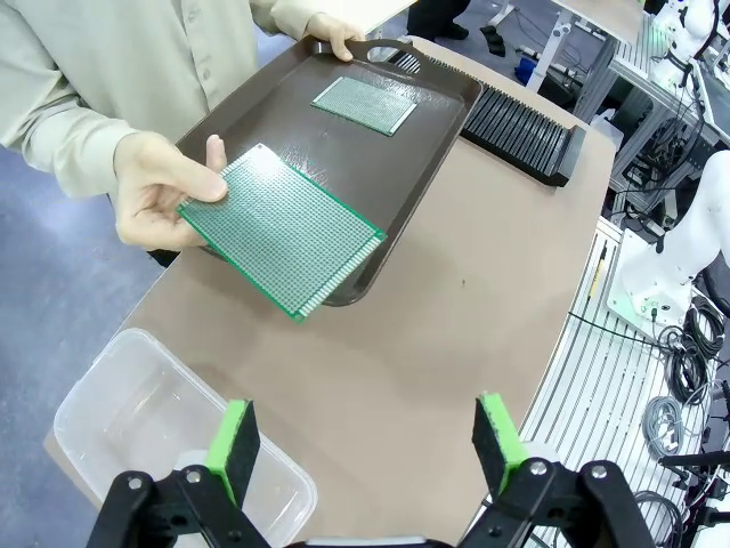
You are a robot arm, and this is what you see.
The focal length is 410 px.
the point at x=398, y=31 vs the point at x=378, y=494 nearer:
The point at x=378, y=494.
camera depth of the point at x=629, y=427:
70.0 cm.
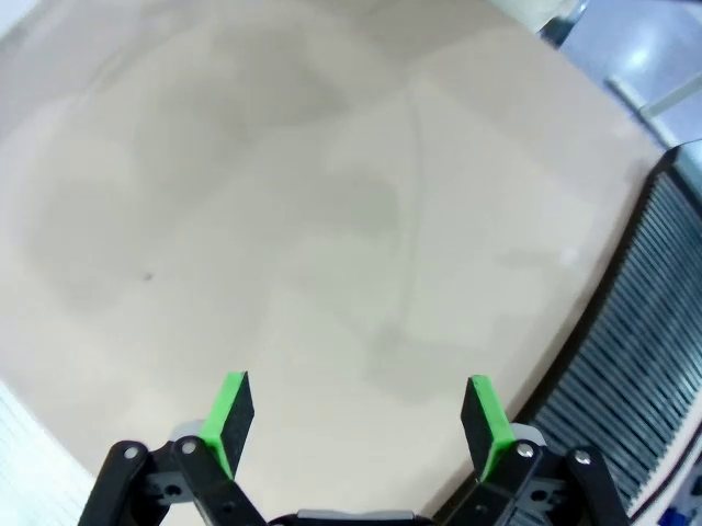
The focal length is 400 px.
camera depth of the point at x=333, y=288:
28.3 cm.
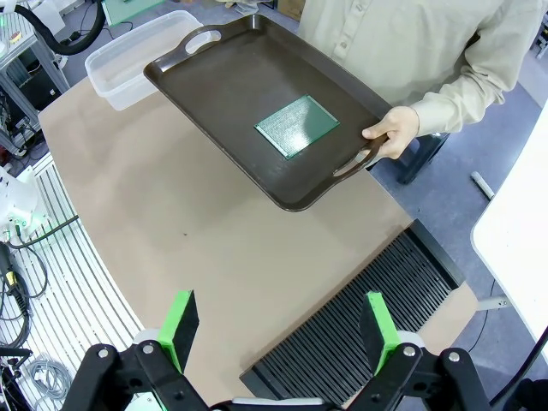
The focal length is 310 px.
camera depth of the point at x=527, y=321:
57.2 cm.
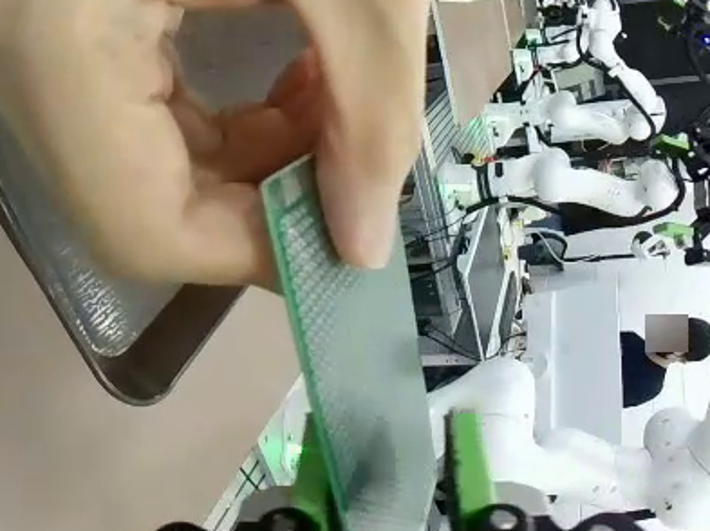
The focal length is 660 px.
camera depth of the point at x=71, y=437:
48.3 cm.
